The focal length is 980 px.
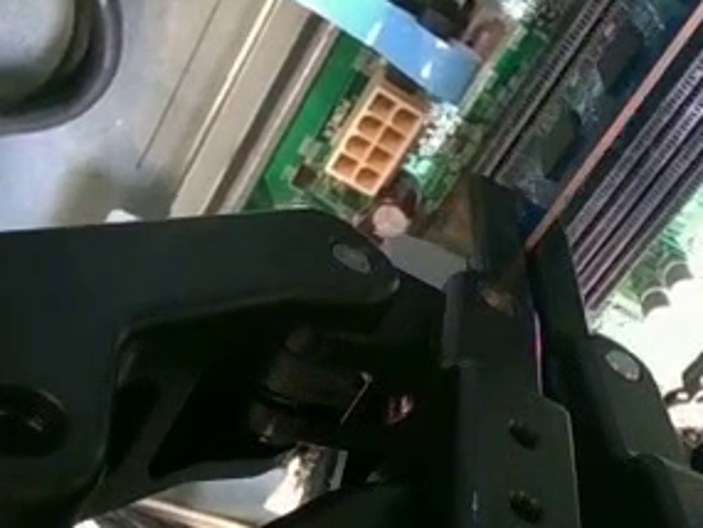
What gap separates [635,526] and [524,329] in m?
0.034

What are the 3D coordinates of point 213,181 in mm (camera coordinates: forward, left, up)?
(196, 27, 16)

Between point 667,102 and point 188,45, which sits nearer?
point 667,102

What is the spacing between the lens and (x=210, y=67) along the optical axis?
18.8 centimetres

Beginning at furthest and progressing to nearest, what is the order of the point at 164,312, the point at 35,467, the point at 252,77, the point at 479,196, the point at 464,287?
1. the point at 252,77
2. the point at 479,196
3. the point at 464,287
4. the point at 164,312
5. the point at 35,467

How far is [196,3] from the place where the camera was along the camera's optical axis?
0.597ft

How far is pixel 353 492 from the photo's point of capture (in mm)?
87

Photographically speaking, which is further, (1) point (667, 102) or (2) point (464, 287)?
(1) point (667, 102)

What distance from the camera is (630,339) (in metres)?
0.192

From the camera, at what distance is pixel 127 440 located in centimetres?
9.5

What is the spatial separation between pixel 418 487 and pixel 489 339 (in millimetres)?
28

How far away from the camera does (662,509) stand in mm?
89

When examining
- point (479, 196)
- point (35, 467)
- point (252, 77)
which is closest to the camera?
point (35, 467)

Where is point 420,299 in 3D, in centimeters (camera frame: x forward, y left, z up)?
(12.0, -0.9, -0.4)

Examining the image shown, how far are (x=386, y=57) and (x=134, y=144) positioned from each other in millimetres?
69

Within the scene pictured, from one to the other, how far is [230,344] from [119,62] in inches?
4.06

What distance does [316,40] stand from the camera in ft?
0.581

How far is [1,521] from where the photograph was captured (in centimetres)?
6.7

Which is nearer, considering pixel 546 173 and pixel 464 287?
pixel 464 287

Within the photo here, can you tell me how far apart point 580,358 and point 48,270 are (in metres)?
0.064

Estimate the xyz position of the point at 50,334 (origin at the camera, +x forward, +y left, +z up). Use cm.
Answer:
(8.1, 2.4, -0.6)

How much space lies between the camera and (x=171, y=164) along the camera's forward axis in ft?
0.651

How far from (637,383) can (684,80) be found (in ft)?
0.206
